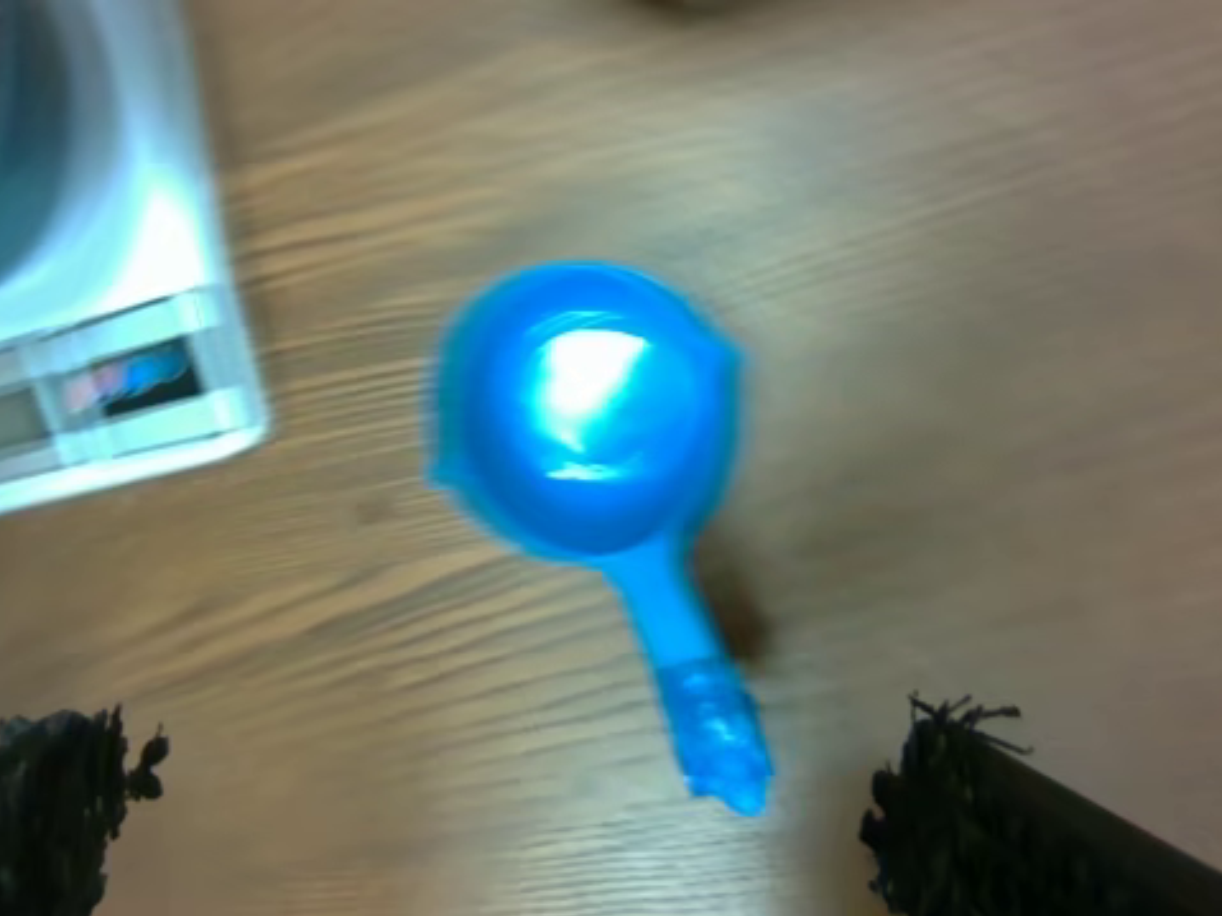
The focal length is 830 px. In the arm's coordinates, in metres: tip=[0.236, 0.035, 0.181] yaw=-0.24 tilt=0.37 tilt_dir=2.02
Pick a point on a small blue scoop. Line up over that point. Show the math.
Small blue scoop: pixel (585, 384)
Spot straight below the gripper: (652, 478)
Offset right in the picture ≈ -0.023 m
Offset up in the picture ≈ 0.031 m
Picture right, in the arm's axes = (cos(yaw), sin(yaw)) = (cos(-0.24), sin(-0.24)) = (0.971, -0.238)
Picture up, in the arm's axes = (-sin(yaw), cos(yaw)) = (0.238, 0.971)
Move = offset right × picture right + offset up × picture up = -0.023 × (0.971, -0.238) + 0.031 × (0.238, 0.971) = (-0.015, 0.036) m
New position = tip + move = (0.236, 0.035) + (-0.015, 0.036) = (0.221, 0.071) m
Distance to move = √((-0.015)² + 0.036²) = 0.039 m
Lined up before the move (within 0.02 m)? 0.039 ≥ 0.02, so no
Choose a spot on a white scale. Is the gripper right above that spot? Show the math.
White scale: pixel (75, 384)
Spot straight below the gripper: (652, 478)
Offset right in the picture ≈ -0.221 m
Offset up in the picture ≈ 0.028 m
Picture right, in the arm's axes = (cos(yaw), sin(yaw)) = (cos(-0.24), sin(-0.24)) = (0.971, -0.238)
Picture up, in the arm's axes = (-sin(yaw), cos(yaw)) = (0.238, 0.971)
Move = offset right × picture right + offset up × picture up = -0.221 × (0.971, -0.238) + 0.028 × (0.238, 0.971) = (-0.208, 0.080) m
New position = tip + move = (0.236, 0.035) + (-0.208, 0.080) = (0.028, 0.115) m
Distance to move = √((-0.208)² + 0.080²) = 0.223 m
Lined up (within 0.02 m)? 0.223 ≥ 0.02, so no
